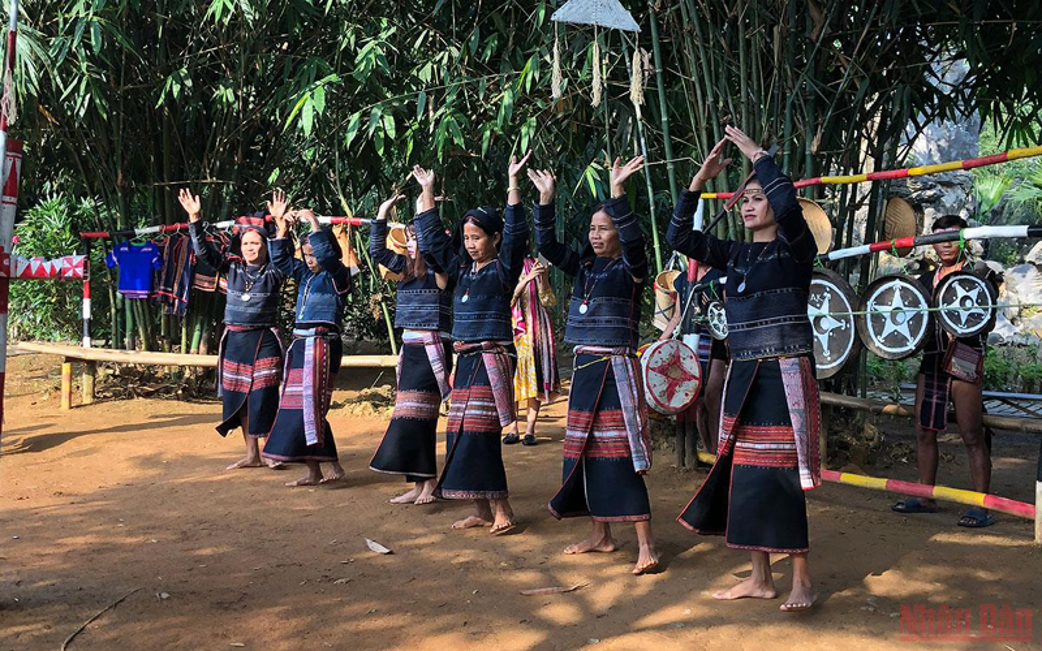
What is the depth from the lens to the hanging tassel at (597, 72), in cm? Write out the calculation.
Opposite edges: (596, 27), (595, 107)
Actual size across the line of sight ≈ 37.7 cm
Apparent size = √((596 − 595)² + (107 − 27)²) = 80 px
Focal length ≈ 950 px
Distance = focal length × actual size / apparent size = 950 × 37.7 / 80 = 447.7 cm
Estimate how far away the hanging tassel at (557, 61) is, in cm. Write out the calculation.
Opposite edges: (556, 21), (555, 100)
Actual size across the line of sight ≈ 38.5 cm
Apparent size = √((556 − 555)² + (100 − 21)²) = 79 px
Distance = focal length × actual size / apparent size = 950 × 38.5 / 79 = 463.0 cm
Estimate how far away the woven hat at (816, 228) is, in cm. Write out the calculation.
Opposite edges: (803, 197), (824, 254)
Actual size across the line of sight ≈ 30.1 cm
Apparent size = √((824 − 803)² + (254 − 197)²) = 61 px
Distance = focal length × actual size / apparent size = 950 × 30.1 / 61 = 468.8 cm
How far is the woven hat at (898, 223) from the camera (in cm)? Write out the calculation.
Opposite edges: (900, 196), (900, 257)
Actual size across the line of sight ≈ 31.0 cm
Apparent size = 257 − 196 = 61 px
Distance = focal length × actual size / apparent size = 950 × 31.0 / 61 = 482.8 cm
